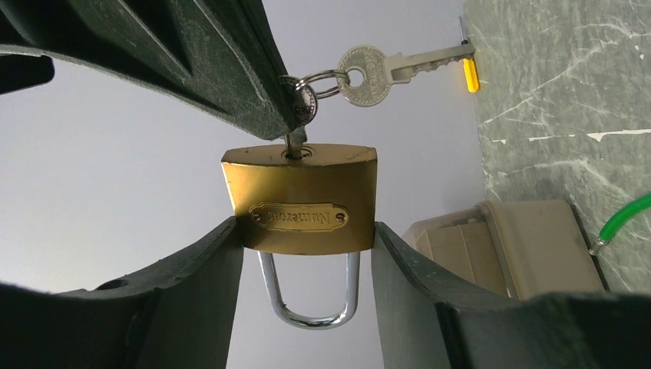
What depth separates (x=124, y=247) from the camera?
63.3cm

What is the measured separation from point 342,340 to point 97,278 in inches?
19.89

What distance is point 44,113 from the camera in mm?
602

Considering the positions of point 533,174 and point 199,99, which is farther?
point 533,174

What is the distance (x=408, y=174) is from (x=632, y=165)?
36.4 cm

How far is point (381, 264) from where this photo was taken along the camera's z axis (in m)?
0.116

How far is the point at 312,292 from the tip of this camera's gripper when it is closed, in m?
0.584

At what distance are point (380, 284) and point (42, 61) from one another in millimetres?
207

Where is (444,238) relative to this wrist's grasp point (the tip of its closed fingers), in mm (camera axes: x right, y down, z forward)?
(163, 51, 283)

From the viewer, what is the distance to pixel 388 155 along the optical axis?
0.664 m

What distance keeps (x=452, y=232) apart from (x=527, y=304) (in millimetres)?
423

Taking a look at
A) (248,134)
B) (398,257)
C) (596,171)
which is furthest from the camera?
(248,134)

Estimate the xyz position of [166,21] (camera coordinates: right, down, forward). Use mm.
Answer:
(-48, -50, 98)

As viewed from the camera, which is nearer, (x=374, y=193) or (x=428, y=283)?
(x=428, y=283)

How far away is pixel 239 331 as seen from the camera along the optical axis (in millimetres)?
700

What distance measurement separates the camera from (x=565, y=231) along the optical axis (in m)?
0.409

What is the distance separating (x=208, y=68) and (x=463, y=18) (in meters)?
0.676

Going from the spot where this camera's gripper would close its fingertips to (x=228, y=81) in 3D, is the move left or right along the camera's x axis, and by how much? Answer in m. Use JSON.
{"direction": "left", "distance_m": 0.024}

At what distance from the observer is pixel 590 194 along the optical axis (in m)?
0.395

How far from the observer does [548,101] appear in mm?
441

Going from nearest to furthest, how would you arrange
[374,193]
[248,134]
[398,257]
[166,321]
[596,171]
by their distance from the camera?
1. [166,321]
2. [398,257]
3. [374,193]
4. [596,171]
5. [248,134]

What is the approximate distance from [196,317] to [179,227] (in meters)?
0.606

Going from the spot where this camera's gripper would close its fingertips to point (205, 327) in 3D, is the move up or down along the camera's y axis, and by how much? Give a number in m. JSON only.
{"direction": "down", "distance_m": 0.021}

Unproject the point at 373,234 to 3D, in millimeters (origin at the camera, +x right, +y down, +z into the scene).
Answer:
(19, 19, 131)

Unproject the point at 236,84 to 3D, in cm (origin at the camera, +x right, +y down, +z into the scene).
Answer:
(-2.7, -3.2, 10.3)

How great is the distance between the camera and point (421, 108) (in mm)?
654

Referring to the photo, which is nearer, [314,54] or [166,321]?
[166,321]
